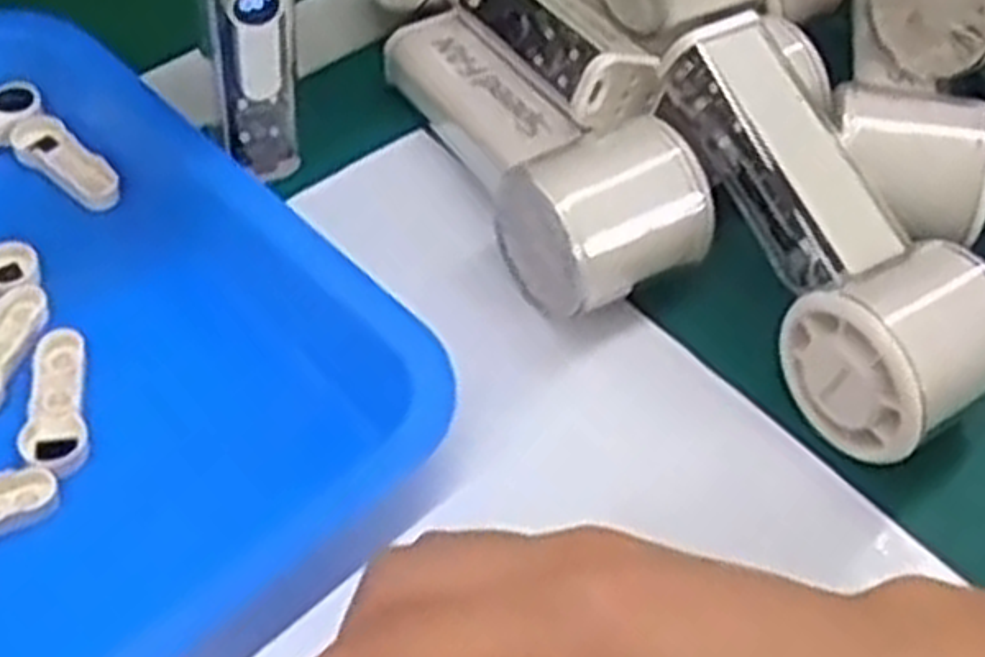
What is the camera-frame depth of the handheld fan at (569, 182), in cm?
46.7
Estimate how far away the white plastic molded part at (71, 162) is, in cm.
46.9
